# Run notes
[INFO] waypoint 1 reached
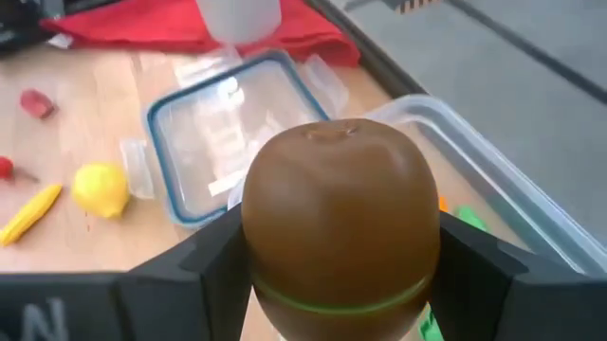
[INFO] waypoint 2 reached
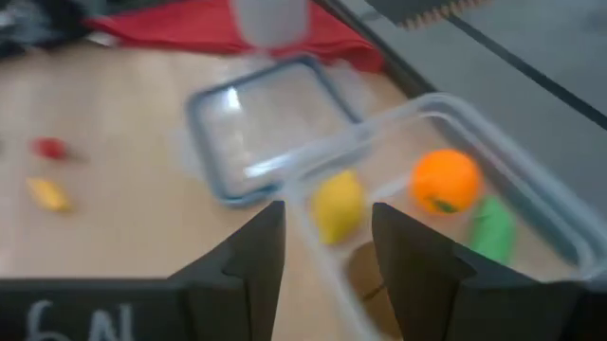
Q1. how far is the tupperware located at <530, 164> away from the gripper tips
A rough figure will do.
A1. I'd put it at 7 in.

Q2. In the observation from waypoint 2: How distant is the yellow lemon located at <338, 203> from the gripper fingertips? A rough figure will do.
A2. About 5 in from the yellow lemon located at <338, 203>.

